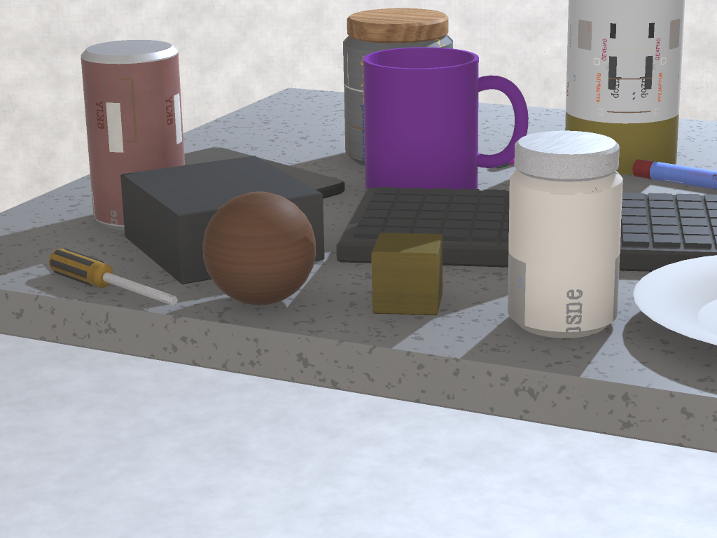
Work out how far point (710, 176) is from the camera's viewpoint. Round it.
1.09 metres
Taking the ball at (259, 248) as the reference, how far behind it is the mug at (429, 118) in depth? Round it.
0.21 metres
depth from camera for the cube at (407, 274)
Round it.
0.85 metres
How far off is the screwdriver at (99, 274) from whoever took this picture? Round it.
0.90 metres
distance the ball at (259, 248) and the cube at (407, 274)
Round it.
0.09 metres
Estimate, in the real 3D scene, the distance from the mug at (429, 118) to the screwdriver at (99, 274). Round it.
0.28 metres
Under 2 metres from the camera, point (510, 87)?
yes
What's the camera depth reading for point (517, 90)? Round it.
1.07 metres
